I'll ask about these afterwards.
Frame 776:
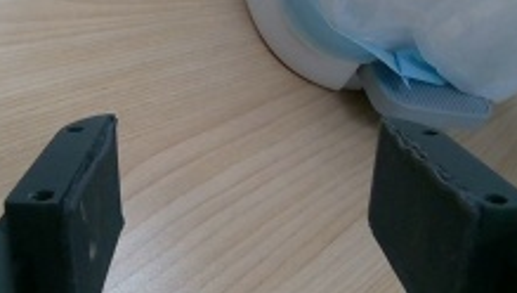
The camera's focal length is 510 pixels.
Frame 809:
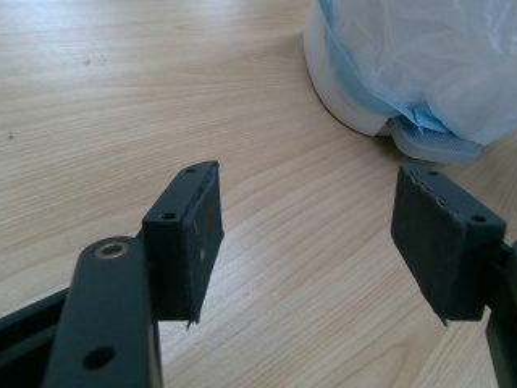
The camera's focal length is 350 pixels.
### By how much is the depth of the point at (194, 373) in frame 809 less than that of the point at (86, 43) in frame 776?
9.5 centimeters

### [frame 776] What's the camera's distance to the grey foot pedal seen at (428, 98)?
26.6 centimeters

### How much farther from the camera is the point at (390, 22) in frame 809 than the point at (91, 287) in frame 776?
10.4 centimeters

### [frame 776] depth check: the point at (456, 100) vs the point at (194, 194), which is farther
The point at (456, 100)

